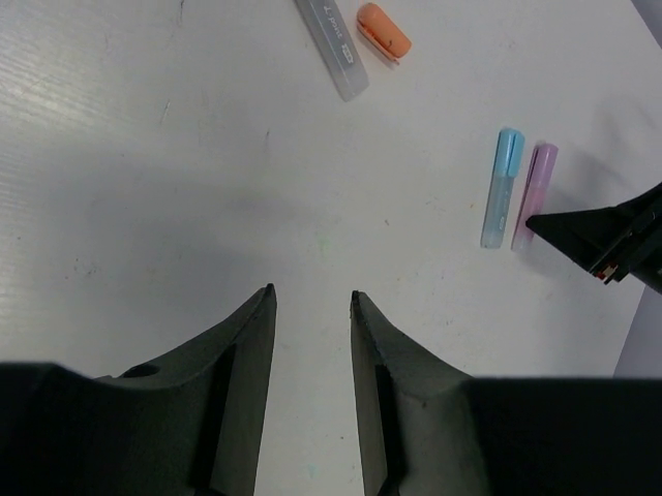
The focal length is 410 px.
### If the photo is rotated 90 degrees clockwise, which ends up farther left: the orange cap at (375, 26) or the pink pen at (543, 159)?
the pink pen

### If a depth map placed the orange cap at (375, 26) at the distance where the pink pen at (543, 159) really is, would the mapped distance for the orange cap at (375, 26) be too low or too high?
too high

### Suppose the orange cap at (375, 26) is centered in the frame; which way should the camera turn to center the light blue pen at (511, 140) instead, right or left?
right

### Suppose the light blue pen at (511, 140) stays put and the orange cap at (375, 26) gets nudged away from it. Seen from the camera, does the orange cap at (375, 26) slide left or right?
left

### Where should a highlight box go to cover the pink pen at (543, 159), right or left?
right

### Suppose a depth sensor read the orange cap at (375, 26) as exactly as far away as the pink pen at (543, 159), and the reading for the pink pen at (543, 159) was accurate. Was the reading for the orange cap at (375, 26) too high or too low?
too high

